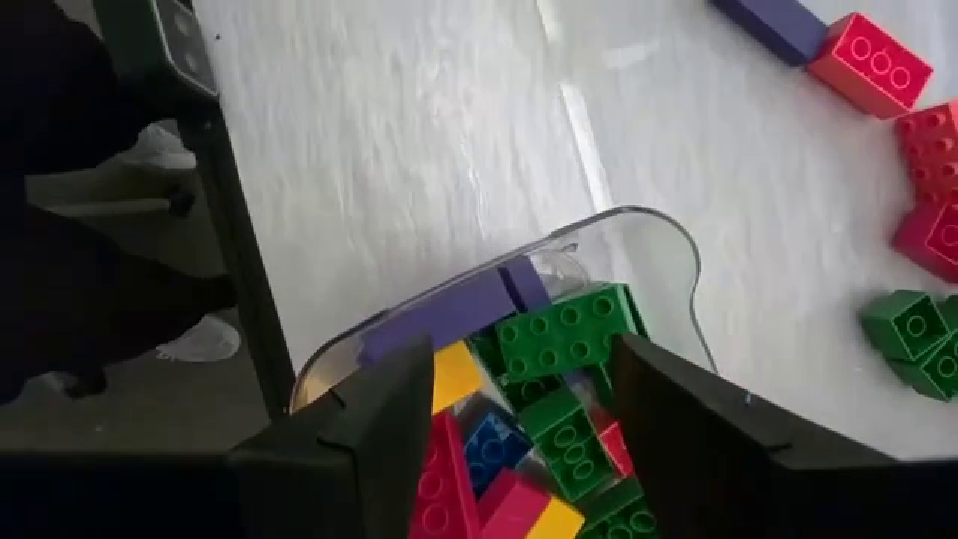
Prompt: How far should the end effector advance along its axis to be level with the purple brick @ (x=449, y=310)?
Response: roughly 13.0 cm

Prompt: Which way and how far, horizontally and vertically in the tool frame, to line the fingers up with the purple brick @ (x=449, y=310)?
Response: 2.6 cm to the left / 5.2 cm down

